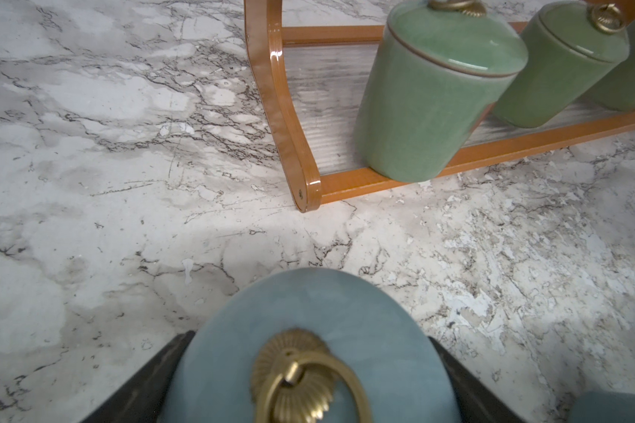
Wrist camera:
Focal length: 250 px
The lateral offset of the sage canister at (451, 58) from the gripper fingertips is 7.1 centimetres to the right.
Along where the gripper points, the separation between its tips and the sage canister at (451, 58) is 7.3 centimetres.
